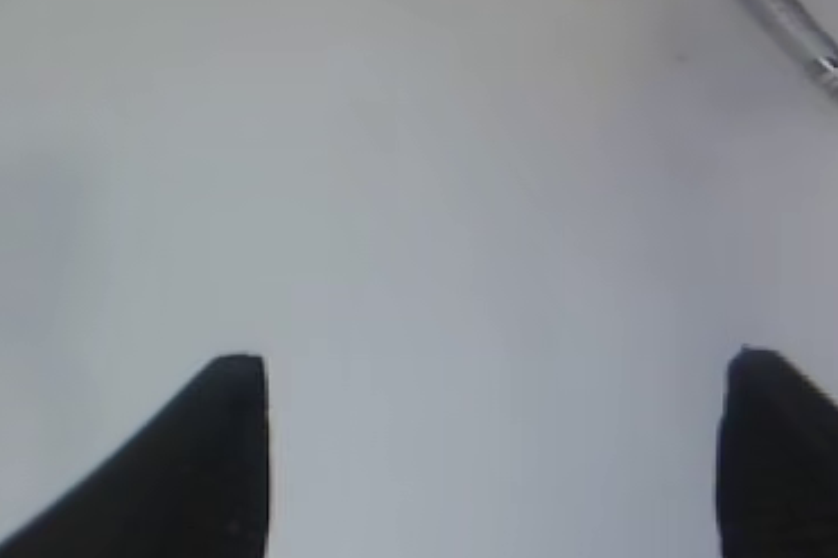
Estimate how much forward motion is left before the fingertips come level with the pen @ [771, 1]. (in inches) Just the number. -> 13.2
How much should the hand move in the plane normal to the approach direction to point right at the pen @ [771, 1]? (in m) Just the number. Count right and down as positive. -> +0.115, +0.035
